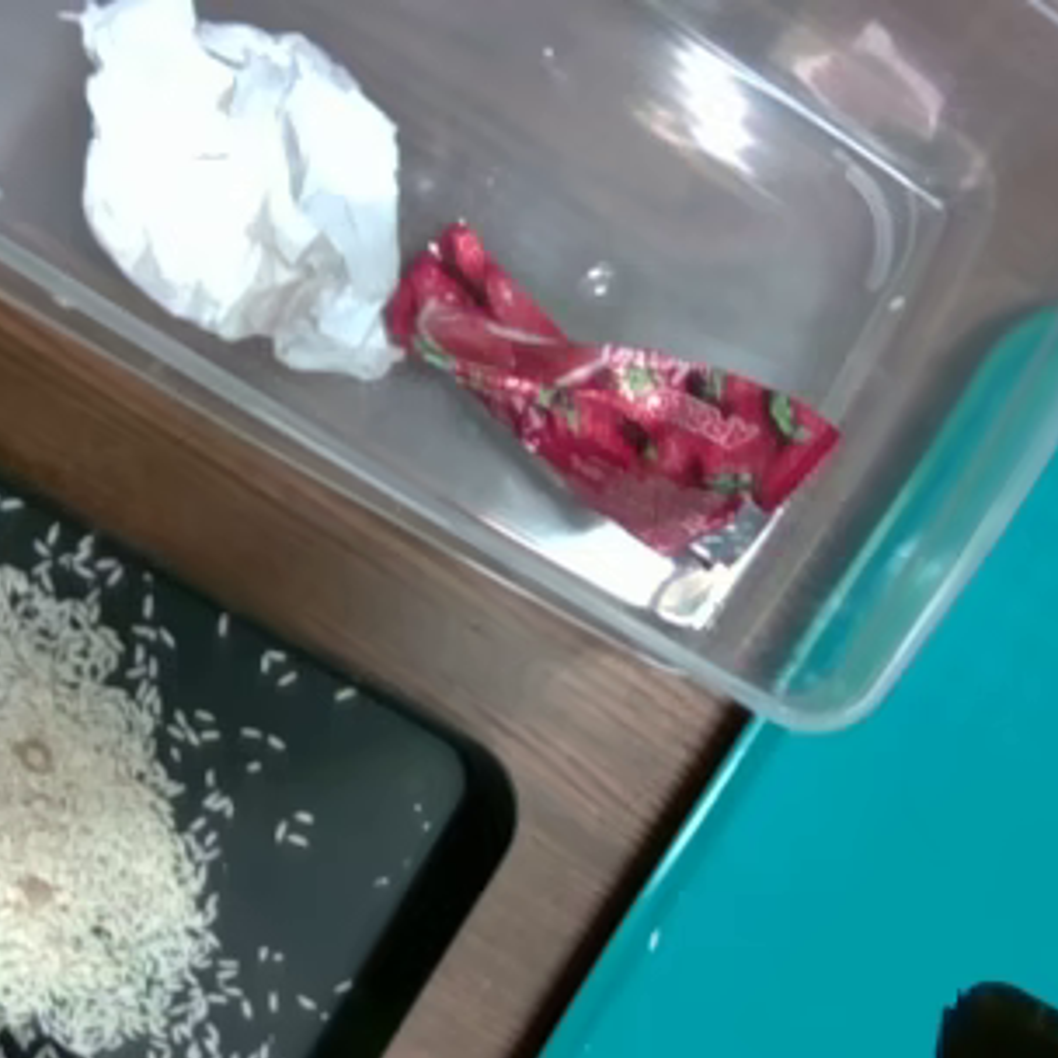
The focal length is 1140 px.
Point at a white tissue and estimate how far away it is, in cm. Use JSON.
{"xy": [241, 168], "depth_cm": 30.4}
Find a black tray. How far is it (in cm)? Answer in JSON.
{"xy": [356, 906], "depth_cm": 36.5}
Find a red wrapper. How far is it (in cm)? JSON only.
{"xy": [673, 440], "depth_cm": 30.8}
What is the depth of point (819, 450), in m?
0.291
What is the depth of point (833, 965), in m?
0.377
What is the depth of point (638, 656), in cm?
36.7
